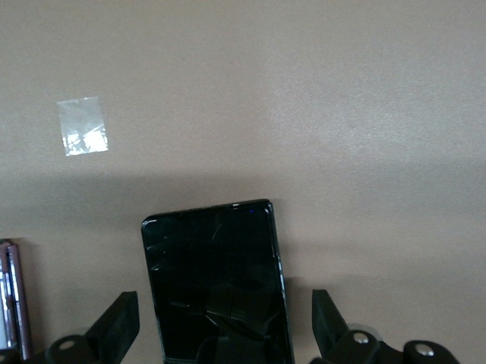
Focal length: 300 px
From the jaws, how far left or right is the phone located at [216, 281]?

left 0.4 centimeters

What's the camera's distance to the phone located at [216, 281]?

14.8 centimeters

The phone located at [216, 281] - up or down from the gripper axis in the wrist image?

up

